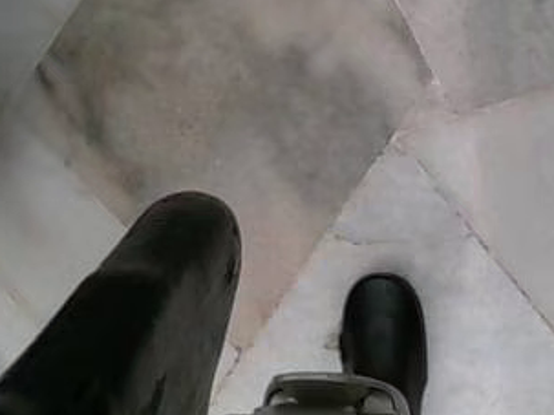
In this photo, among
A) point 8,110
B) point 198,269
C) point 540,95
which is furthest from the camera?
point 8,110

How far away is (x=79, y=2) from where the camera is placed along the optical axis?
66.0 cm

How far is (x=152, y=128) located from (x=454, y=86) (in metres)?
0.26

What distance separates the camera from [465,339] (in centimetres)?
59.8

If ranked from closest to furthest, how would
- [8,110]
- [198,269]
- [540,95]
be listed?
1. [198,269]
2. [540,95]
3. [8,110]

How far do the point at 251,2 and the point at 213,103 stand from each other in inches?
3.62

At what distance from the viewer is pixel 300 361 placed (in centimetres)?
62.8

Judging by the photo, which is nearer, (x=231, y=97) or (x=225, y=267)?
(x=225, y=267)

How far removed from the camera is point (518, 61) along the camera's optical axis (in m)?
0.58

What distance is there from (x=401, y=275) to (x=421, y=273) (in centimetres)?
1.7

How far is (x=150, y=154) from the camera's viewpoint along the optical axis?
649 mm

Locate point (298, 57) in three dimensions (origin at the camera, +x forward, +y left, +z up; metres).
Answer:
(0.617, -0.019, 0.127)

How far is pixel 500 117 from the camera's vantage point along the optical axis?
58.3 cm

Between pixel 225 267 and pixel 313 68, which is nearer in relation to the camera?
pixel 225 267

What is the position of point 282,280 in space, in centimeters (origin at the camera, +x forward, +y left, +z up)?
(62.7, -0.6, -6.1)

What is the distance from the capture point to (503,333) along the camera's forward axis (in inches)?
23.28

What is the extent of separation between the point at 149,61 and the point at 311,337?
0.28 meters

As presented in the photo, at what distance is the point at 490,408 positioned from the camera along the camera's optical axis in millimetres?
597

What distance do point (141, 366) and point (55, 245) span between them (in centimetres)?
62.6

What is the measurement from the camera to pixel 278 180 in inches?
24.59

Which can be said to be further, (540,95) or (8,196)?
(8,196)

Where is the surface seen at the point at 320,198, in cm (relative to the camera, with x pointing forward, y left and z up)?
(61.8, -3.8, 0.8)

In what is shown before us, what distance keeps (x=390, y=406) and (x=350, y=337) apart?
9.83 inches
